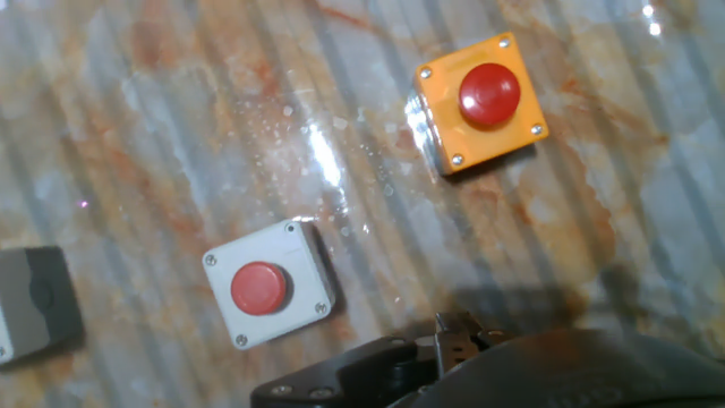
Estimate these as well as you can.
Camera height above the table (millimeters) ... 420
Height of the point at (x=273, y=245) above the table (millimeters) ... 69
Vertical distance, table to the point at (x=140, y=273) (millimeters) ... 0
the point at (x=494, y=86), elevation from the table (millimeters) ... 85
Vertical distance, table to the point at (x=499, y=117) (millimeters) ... 83
